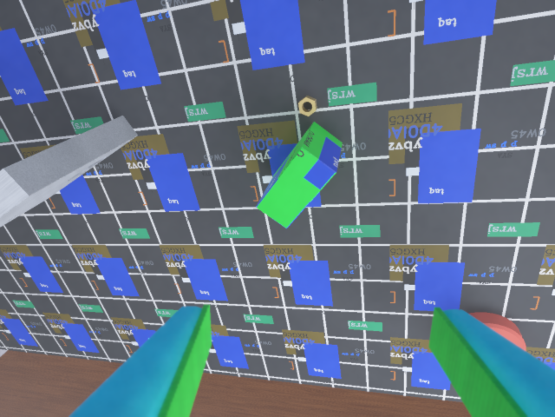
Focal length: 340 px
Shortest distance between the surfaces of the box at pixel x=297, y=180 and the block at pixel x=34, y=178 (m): 0.168 meters
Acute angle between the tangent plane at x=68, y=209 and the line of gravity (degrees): 90°
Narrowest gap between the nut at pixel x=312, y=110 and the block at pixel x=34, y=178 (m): 0.196 meters
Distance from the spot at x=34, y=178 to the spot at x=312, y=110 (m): 0.250 meters
